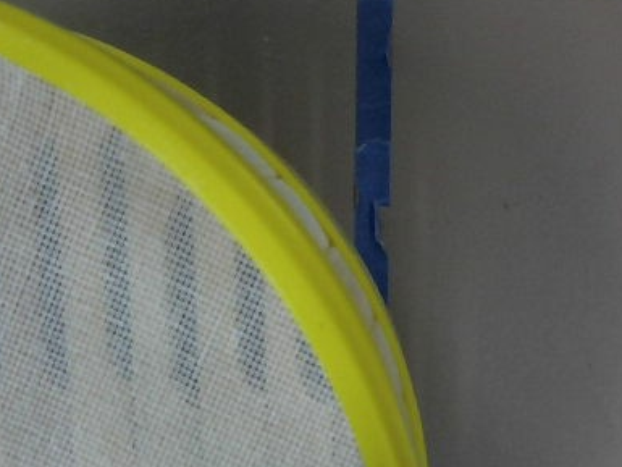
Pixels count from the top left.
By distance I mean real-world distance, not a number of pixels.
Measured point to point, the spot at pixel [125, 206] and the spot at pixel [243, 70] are 7.1 cm apart.
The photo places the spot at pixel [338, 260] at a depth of 13.2 cm.
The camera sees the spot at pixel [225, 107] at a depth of 21.5 cm.
